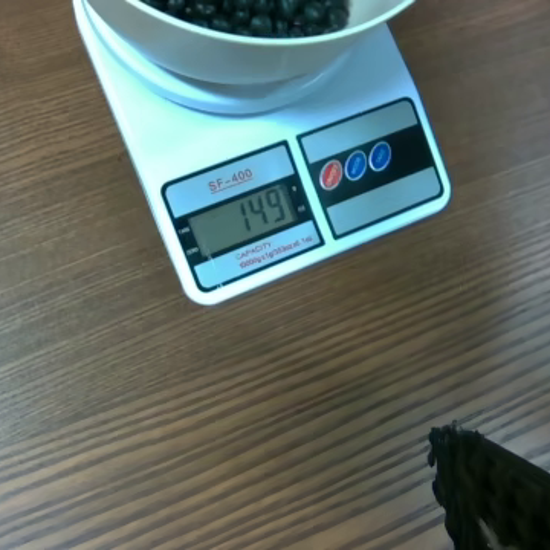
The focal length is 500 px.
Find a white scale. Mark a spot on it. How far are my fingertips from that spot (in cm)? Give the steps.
Where the fingertips would meet: at (211, 451), depth: about 9.5 cm
White scale: at (292, 168), depth: about 24.4 cm
Ahead = object depth - fingertip depth = 24.4 - 9.5 = 14.9 cm
Right of the fingertips: about 3.8 cm
Down from the fingertips: about -8.7 cm
Total distance = sqrt(ahead^2 + right^2 + down^2) = sqrt(14.9^2 + 3.8^2 + (-8.7)^2) = 17.7 cm
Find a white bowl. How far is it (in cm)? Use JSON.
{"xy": [210, 55], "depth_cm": 17.4}
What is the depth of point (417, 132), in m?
0.26
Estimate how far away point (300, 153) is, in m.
0.24
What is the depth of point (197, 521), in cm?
24.0
